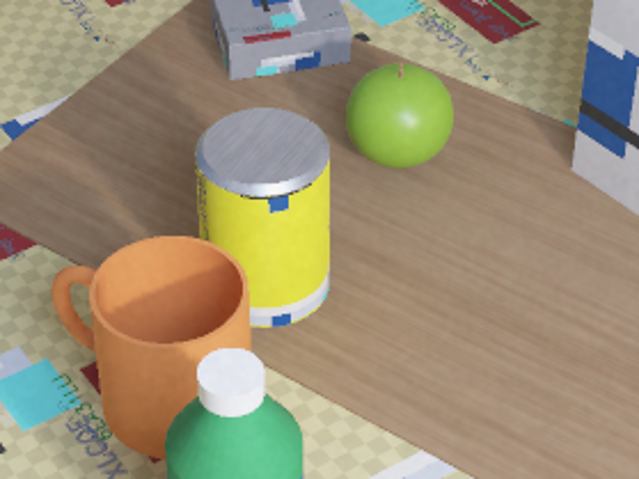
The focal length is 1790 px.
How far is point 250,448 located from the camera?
81.1cm

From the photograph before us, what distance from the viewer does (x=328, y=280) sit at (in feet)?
3.46

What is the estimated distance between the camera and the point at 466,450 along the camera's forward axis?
3.203ft

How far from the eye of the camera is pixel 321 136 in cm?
99.7

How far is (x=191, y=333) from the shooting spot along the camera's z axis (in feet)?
3.34

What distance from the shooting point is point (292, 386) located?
1.01 m

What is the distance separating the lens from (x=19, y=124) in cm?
118.1

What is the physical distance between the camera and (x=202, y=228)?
3.323 feet
